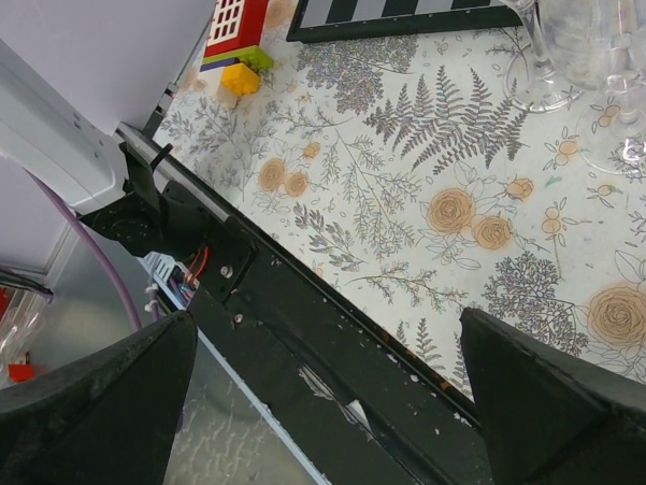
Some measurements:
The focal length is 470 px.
the black-and-white chessboard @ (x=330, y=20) forward offset from the fingertips along the approach axis: 0.426 meters
the floral cloth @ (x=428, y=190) left/right of gripper: right
fingertip plane to the floral cloth: 0.225 meters
